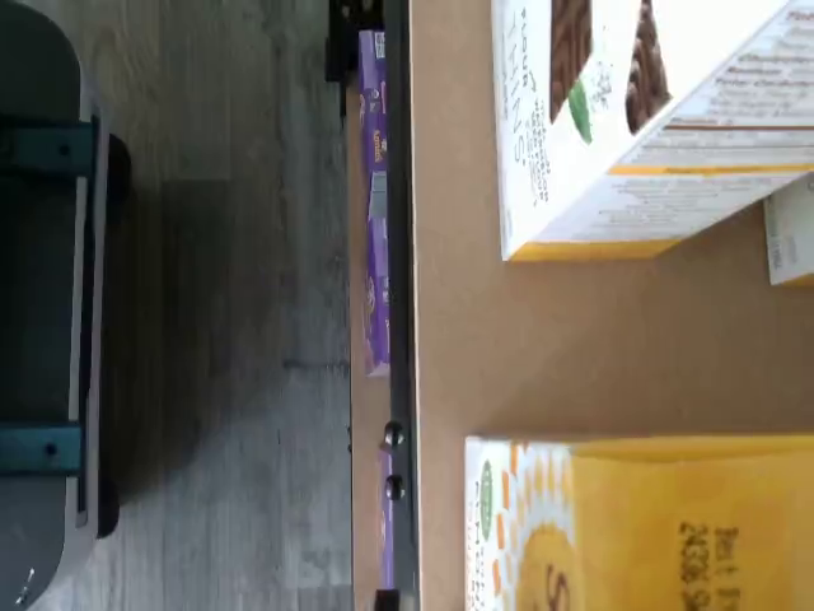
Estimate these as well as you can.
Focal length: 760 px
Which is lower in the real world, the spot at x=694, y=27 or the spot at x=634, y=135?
spot at x=634, y=135
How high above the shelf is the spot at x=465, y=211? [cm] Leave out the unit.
0.0
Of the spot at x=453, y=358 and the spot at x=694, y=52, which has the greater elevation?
spot at x=694, y=52
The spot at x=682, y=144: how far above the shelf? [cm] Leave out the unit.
11.2
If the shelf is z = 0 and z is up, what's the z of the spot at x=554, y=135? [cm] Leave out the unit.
7.0
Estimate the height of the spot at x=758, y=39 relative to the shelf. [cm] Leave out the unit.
15.3
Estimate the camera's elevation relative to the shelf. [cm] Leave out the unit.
25.1
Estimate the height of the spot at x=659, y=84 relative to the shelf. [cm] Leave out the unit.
12.8
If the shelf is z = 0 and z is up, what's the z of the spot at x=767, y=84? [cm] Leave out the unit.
13.8
